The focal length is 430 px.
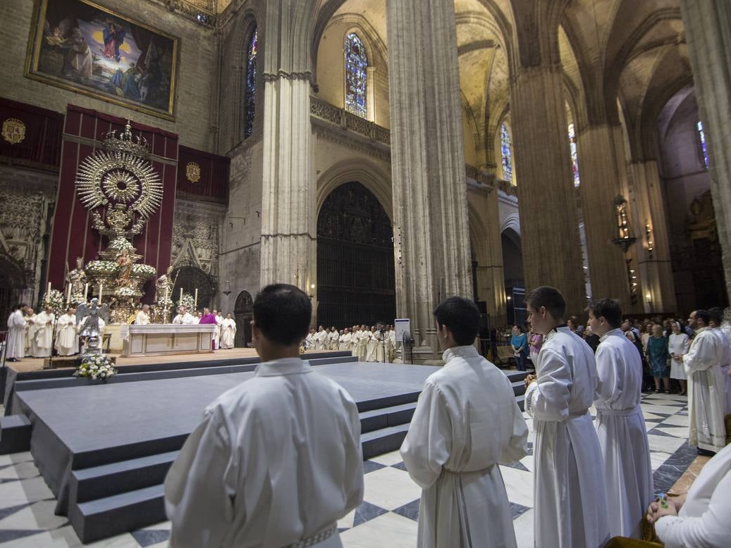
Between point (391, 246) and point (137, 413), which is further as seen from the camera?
point (391, 246)

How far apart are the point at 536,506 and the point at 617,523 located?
780mm

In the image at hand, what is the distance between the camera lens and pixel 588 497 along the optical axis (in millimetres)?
2247

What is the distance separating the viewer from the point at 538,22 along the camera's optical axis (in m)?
14.4

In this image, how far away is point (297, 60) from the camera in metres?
15.0

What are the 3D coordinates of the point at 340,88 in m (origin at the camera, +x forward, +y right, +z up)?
(17.91, -1.02, 7.82)

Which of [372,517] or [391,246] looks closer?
[372,517]

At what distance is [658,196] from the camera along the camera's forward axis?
20567 millimetres

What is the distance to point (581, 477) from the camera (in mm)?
2246

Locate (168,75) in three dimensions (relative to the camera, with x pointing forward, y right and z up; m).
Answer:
(17.28, -7.92, 8.00)

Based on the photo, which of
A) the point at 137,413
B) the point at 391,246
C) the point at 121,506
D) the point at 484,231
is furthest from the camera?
the point at 484,231

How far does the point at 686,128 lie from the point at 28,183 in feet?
94.0

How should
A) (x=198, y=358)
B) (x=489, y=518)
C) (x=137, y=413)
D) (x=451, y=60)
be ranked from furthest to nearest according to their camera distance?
(x=451, y=60) → (x=198, y=358) → (x=137, y=413) → (x=489, y=518)

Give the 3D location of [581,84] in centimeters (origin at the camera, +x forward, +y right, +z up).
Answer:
(1797, 919, 811)

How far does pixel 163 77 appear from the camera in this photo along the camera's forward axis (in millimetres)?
17174

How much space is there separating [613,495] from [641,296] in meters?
19.2

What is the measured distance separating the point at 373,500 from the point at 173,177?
590 inches

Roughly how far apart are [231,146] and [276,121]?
3726 millimetres

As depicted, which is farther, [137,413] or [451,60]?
[451,60]

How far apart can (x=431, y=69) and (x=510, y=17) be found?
726 cm

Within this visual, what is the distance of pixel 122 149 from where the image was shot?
1416 cm

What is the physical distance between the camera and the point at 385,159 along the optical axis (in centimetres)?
1824

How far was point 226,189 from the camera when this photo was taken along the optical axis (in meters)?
17.5
